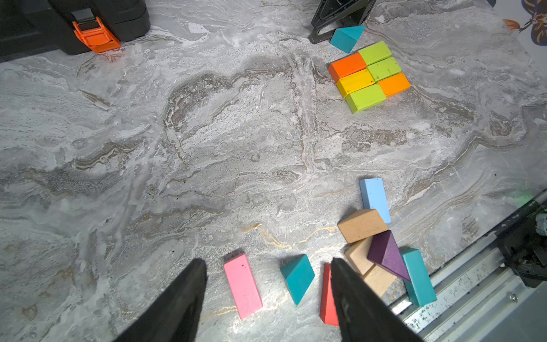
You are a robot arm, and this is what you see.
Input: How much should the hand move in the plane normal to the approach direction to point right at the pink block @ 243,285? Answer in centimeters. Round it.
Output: left: 3 centimeters, down: 14 centimeters
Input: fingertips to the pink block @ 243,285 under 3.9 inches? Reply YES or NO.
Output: NO
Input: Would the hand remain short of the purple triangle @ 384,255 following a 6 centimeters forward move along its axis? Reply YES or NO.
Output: YES
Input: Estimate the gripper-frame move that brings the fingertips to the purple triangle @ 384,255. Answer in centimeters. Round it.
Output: right: 14 centimeters, down: 11 centimeters, forward: 10 centimeters
